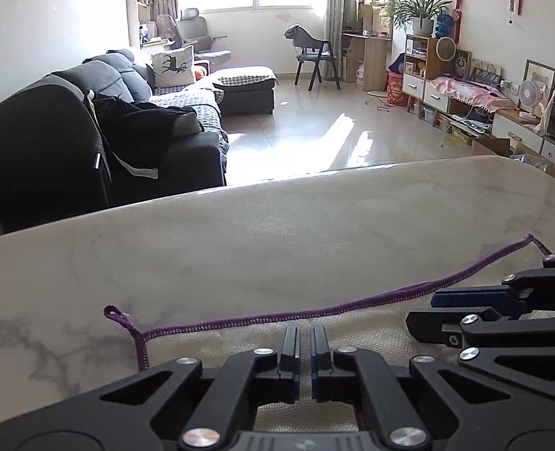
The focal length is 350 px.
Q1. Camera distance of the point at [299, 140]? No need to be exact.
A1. I'd say 263 centimetres.

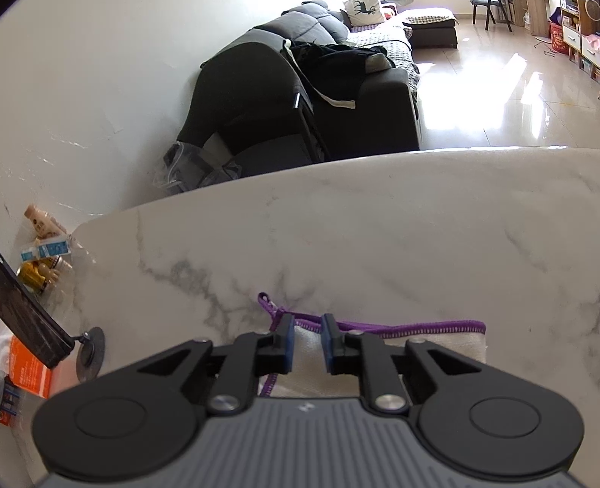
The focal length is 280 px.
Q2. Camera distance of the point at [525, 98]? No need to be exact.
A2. I'd say 133 centimetres.

